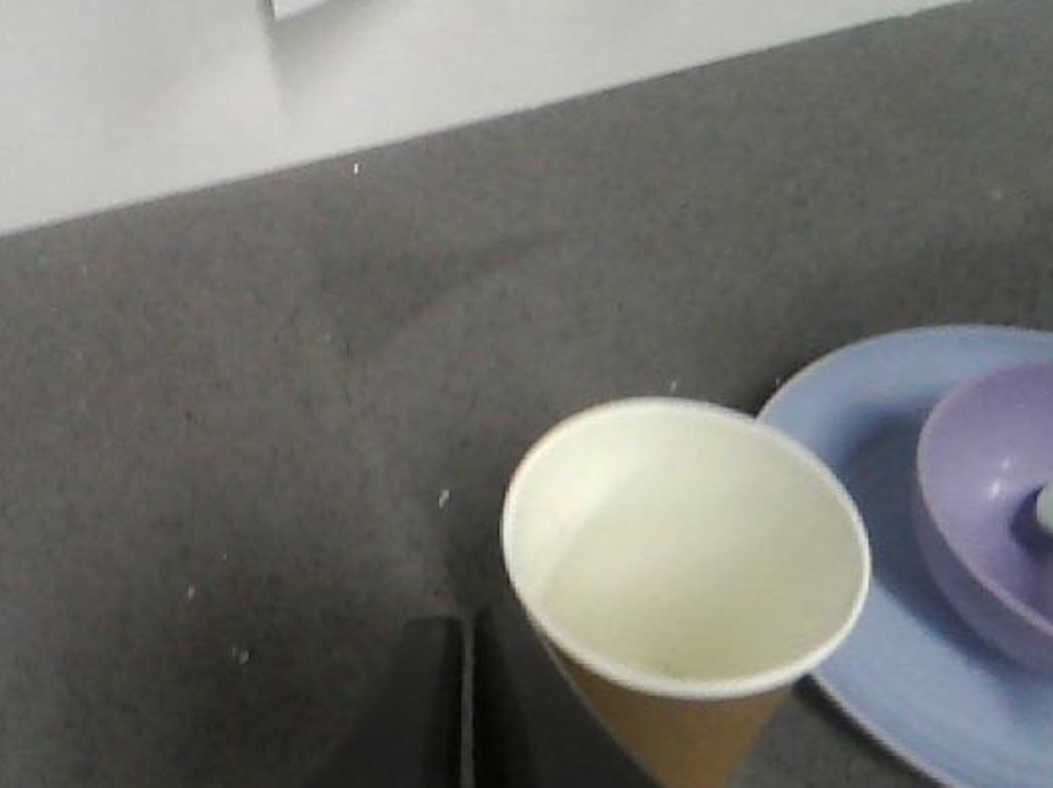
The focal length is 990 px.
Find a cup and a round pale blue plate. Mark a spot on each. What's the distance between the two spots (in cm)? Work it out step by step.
Cup: pixel (686, 552), depth ≈ 29.8 cm
Round pale blue plate: pixel (1029, 742), depth ≈ 32.4 cm
Difference in the image plane ≈ 13.3 cm
Depth difference = 32.4 - 29.8 = 2.6 cm
Total distance = √(difference in the image plane² + depth difference²) = √(13.3² + 2.6²) = 13.6 cm
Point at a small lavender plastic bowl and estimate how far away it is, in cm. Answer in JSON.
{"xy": [1025, 426], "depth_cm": 39.3}
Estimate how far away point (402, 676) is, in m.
0.099
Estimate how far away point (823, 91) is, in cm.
58.5
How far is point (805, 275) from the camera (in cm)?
48.6
